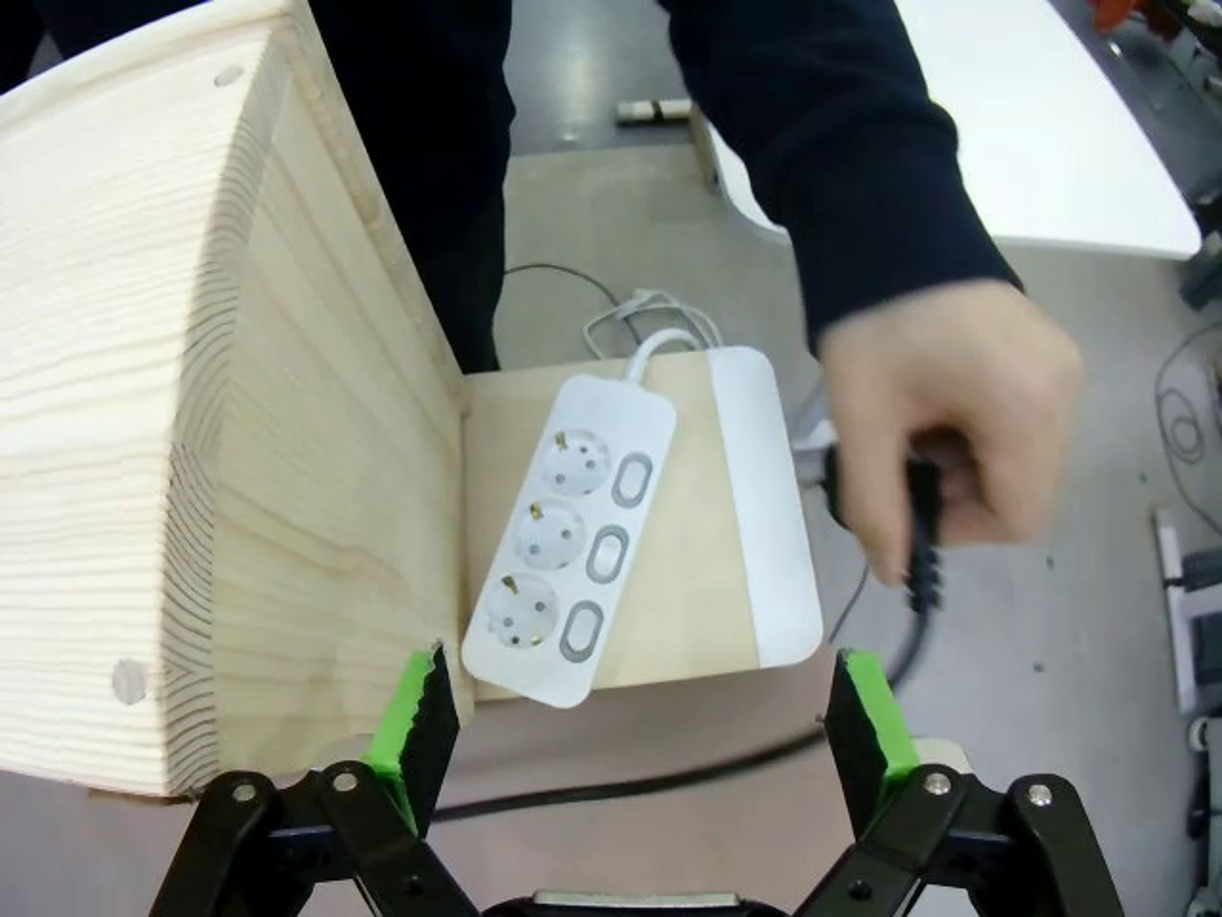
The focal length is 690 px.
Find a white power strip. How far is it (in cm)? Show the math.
Position in the image: (562, 564)
Edges: (517, 691), (627, 381)
Apparent size = sqrt((627 - 517)^2 + (691 - 381)^2) = 329 px
True size ≈ 17.6 cm
Depth = focal length * true size / apparent size = 690 * 17.6 / 329 = 36.9 cm
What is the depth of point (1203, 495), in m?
1.41
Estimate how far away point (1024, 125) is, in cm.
60.3
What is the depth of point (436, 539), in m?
0.32
